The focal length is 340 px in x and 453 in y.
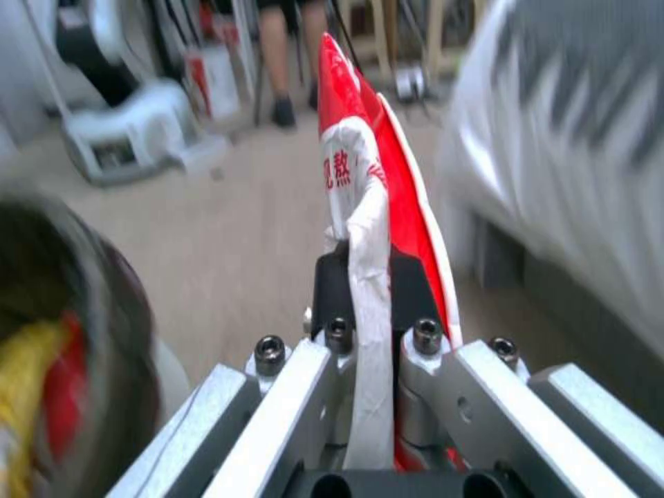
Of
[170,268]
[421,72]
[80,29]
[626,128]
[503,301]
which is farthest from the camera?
[421,72]

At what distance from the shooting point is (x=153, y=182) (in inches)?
59.34

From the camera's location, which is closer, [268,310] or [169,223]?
[268,310]

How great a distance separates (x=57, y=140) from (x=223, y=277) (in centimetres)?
188.4

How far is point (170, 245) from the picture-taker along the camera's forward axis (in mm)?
1136

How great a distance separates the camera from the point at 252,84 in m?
2.187

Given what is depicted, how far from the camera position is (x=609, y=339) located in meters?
0.603

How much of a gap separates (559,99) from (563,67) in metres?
0.031

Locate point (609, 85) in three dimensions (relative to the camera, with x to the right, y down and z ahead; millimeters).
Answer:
(322, -141, 394)

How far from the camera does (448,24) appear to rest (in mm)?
1906

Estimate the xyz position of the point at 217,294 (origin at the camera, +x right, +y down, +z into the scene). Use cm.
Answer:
(-32.4, 10.1, 93.8)

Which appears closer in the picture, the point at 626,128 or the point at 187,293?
the point at 626,128

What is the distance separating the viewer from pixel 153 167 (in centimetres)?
151.9

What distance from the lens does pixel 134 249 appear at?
1.152m

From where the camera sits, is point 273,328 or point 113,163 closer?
point 273,328

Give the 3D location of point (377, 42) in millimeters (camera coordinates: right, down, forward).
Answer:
(290, -1006, 2229)

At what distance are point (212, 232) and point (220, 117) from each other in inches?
39.08

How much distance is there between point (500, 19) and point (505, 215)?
254 millimetres

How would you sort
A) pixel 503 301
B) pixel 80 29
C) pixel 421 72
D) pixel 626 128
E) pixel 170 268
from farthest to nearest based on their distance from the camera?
pixel 421 72, pixel 80 29, pixel 170 268, pixel 503 301, pixel 626 128

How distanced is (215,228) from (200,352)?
44.6 cm

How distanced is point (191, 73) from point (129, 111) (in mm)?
490

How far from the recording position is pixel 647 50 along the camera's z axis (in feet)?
1.166

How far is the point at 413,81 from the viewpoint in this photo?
1.768 meters
